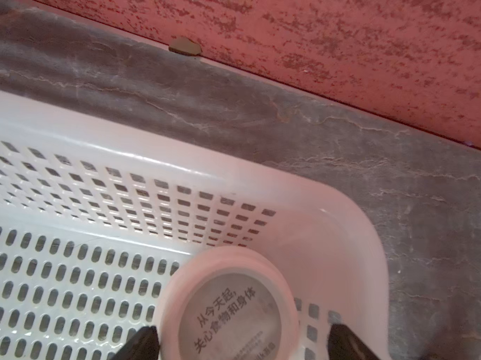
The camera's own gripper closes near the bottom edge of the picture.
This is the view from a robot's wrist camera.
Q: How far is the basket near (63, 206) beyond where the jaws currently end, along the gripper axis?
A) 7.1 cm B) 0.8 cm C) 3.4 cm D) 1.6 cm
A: A)
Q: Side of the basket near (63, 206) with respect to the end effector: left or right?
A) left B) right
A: A)
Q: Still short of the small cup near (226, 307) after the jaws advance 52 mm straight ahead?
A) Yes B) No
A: B)
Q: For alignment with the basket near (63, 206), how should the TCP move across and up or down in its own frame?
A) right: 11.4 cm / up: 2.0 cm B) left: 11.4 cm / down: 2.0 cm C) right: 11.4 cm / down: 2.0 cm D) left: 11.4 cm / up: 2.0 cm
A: D)
